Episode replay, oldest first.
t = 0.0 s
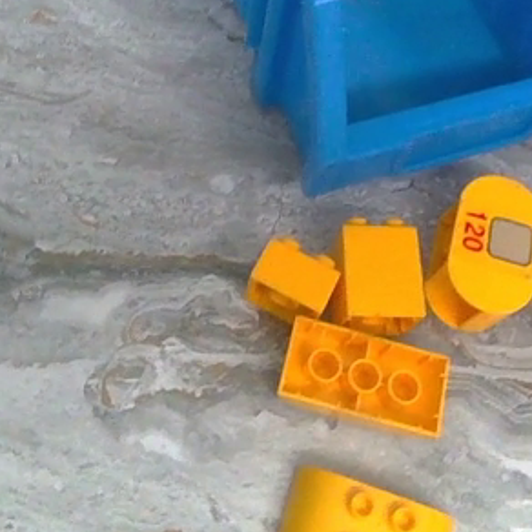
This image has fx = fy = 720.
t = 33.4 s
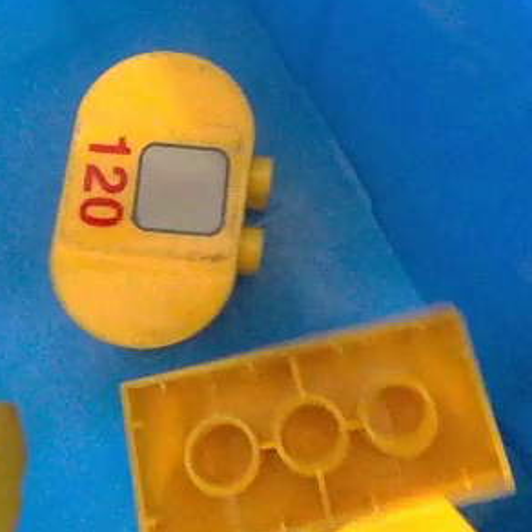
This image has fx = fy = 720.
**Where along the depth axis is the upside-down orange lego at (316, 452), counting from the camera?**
About 12.0cm

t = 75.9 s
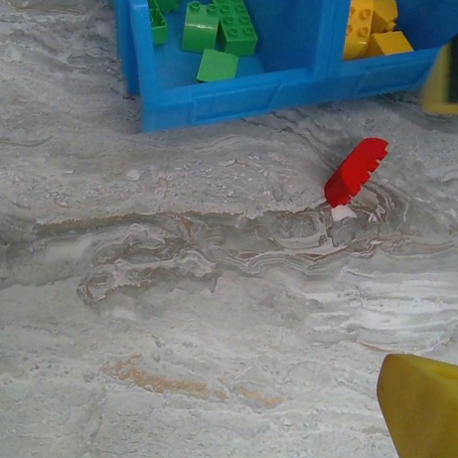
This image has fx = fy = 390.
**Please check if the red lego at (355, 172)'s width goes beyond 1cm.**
Yep

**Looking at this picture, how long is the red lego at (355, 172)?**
About 6.8cm

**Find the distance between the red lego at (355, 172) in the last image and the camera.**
About 31.0cm

